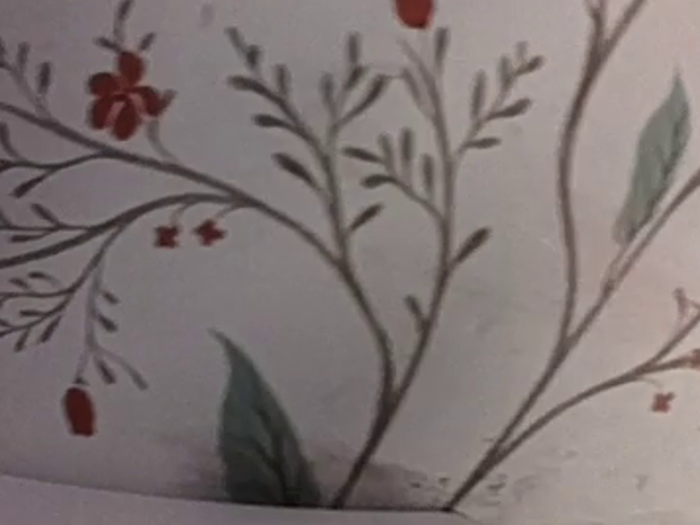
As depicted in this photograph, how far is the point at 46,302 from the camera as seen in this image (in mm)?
99

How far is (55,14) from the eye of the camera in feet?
0.313

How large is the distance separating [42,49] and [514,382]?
91 millimetres

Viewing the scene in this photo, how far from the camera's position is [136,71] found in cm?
9.6

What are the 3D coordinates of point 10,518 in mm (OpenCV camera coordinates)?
(-49, 37, 83)

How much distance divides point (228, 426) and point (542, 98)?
69 millimetres

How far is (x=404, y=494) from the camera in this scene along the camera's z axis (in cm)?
10.0

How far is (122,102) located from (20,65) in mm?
20

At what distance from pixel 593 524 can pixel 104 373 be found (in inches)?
3.26

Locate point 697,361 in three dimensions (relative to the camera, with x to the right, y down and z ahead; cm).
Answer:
(5.6, 1.7, 9.8)

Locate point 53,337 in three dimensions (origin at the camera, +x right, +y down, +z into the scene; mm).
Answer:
(-47, 12, 100)

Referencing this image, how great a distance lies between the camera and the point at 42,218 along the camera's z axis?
9.8 cm

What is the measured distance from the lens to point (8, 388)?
0.329 ft

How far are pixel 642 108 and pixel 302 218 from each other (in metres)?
0.055

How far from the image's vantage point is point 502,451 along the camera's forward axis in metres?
0.100

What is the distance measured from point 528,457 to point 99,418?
0.224 ft

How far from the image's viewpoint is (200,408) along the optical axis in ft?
0.328

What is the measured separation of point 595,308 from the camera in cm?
9.8
